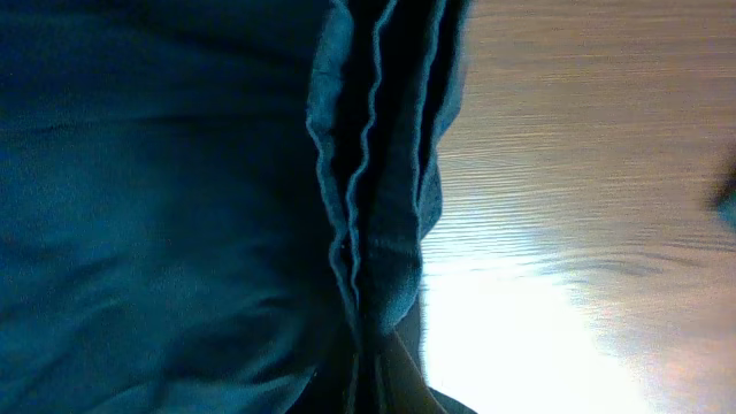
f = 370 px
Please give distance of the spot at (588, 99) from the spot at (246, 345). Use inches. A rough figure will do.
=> 10 inches.
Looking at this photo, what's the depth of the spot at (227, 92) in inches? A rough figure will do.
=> 7 inches.
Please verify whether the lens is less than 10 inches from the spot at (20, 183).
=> Yes.
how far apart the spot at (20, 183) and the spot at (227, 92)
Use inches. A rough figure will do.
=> 4 inches.
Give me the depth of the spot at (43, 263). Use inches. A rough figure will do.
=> 7 inches.
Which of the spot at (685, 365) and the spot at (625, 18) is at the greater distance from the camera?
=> The spot at (685, 365).
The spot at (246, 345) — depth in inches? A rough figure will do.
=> 8 inches.
